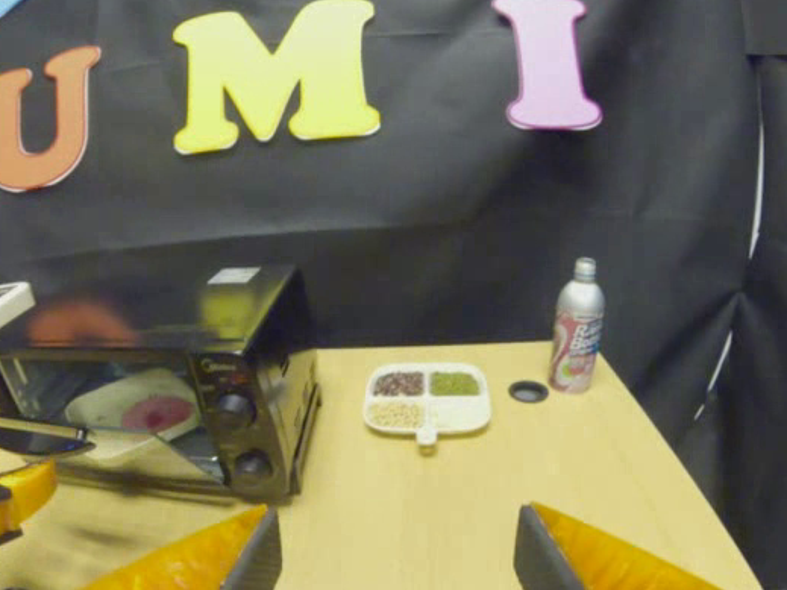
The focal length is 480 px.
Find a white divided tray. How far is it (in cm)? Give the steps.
Pixel: (420, 413)
Edges: (363, 404), (490, 404)
Span in pixels = 490 - 363 = 127 px
Real span ~ 16.3 cm
Distance from the camera = focal length * real span / span in pixels = 480 * 16.3 / 127 = 61.6 cm
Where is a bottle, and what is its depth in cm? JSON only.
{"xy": [581, 299], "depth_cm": 57.2}
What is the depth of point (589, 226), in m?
0.757
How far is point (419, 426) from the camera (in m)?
0.556
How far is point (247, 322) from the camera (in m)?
0.423
